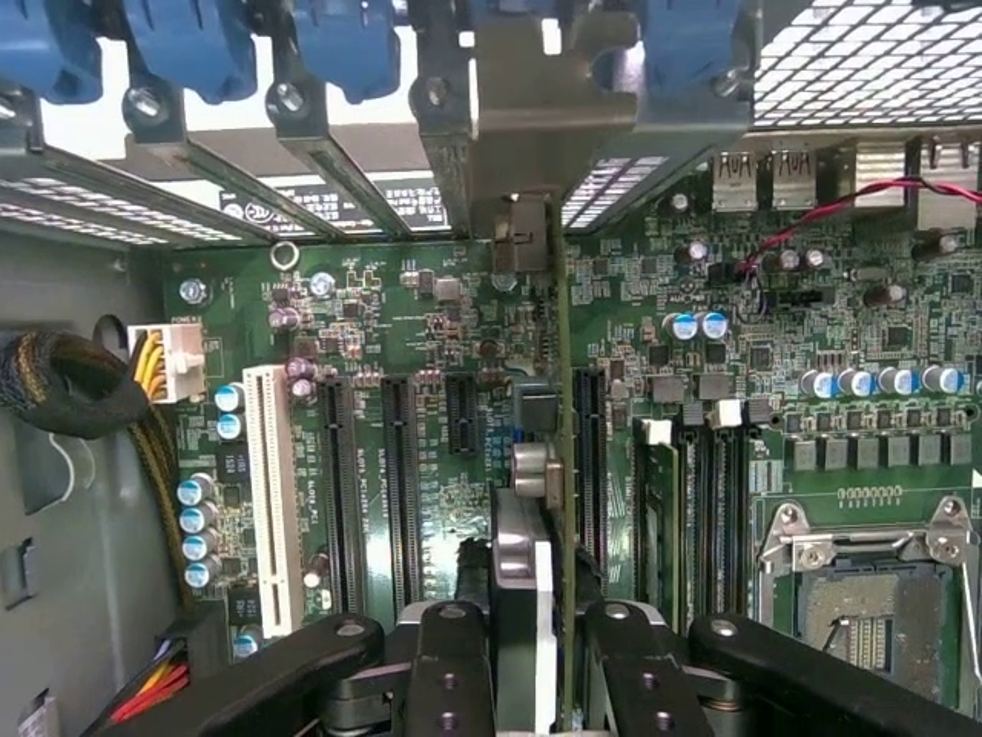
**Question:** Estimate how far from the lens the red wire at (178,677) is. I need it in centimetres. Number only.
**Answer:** 17.9

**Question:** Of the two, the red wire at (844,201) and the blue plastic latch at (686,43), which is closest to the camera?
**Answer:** blue plastic latch

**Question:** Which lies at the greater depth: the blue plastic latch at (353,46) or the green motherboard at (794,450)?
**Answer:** green motherboard

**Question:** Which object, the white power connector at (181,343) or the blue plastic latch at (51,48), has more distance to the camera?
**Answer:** white power connector

